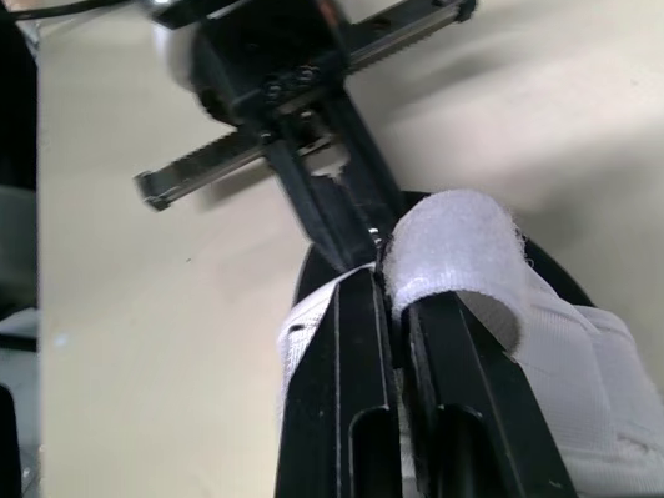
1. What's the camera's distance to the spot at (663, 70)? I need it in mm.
About 182 mm.
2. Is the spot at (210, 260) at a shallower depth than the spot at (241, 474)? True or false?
false
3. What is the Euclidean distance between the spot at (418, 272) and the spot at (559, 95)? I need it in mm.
Around 143 mm.
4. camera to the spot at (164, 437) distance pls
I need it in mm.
159 mm, roughly.
